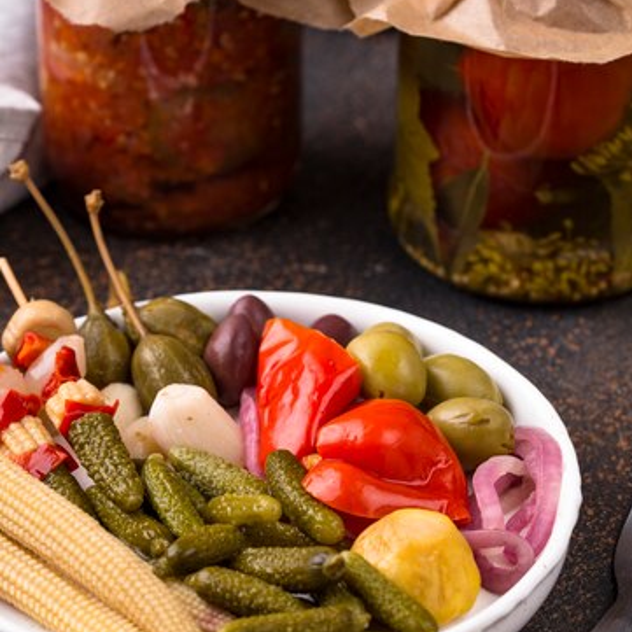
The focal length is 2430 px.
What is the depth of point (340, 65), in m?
0.832
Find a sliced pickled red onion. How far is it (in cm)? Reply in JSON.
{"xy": [513, 508], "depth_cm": 59.0}
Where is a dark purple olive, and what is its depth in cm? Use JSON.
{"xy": [231, 356], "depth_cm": 62.1}
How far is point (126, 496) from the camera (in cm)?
57.3
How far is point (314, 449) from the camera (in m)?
0.592
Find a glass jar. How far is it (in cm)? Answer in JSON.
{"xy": [547, 167], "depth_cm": 66.5}
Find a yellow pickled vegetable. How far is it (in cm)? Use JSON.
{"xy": [424, 559], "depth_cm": 55.0}
